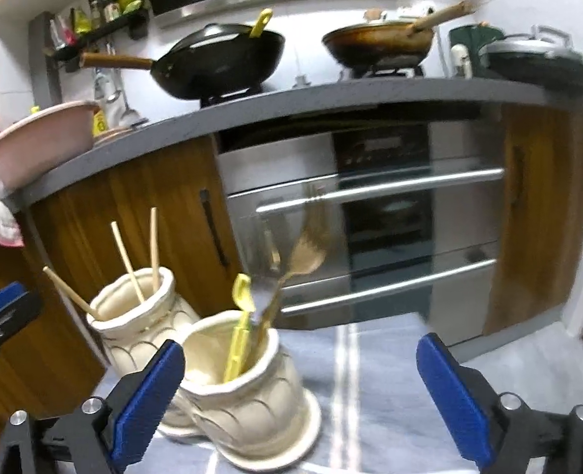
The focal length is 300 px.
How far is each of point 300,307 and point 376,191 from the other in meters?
0.28

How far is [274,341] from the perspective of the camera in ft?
0.63

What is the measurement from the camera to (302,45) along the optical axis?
0.92 metres

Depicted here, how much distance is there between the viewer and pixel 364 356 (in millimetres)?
306

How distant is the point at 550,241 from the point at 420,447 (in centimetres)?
77.5

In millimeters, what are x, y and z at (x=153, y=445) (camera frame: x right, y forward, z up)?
(-146, 234, -212)

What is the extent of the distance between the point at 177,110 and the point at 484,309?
3.866 feet

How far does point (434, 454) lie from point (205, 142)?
1.757ft

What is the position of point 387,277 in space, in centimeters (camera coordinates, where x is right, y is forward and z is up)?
(20.7, 62.5, -8.5)

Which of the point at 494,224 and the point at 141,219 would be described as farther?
the point at 494,224

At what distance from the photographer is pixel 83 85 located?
86.7cm

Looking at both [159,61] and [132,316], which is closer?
[132,316]

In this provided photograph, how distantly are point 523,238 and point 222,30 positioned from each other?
0.90m

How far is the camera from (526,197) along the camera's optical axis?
1.853 feet

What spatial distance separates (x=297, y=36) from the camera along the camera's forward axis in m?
0.91

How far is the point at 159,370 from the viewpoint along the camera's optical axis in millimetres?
84

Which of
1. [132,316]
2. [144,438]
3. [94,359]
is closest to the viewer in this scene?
[144,438]

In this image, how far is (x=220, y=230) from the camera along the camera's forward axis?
1.812 ft

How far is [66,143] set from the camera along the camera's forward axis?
1.539 ft

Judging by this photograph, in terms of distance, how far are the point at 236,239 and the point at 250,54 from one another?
0.43 m

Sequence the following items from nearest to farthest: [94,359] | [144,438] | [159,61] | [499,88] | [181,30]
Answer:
[144,438], [499,88], [159,61], [94,359], [181,30]

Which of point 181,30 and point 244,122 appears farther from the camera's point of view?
point 181,30

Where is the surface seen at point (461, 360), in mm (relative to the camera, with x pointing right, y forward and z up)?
(532, 784, -381)
